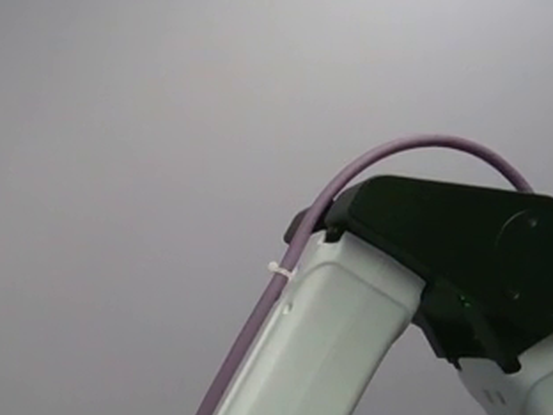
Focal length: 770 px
Depth difference? point column 123, row 169 vs. point column 415, row 204.
50.1 cm.

Point column 279, row 236 is how far from the camera?
79.7 cm.

the depth at point column 144, row 16?
84.0 cm.

Point column 116, row 344 is how far from the camera?
84.4 cm.

Camera-to-point column 268, row 66 range?
80.3 cm.

How far back from the lens is point column 268, row 80?
80.3 cm.

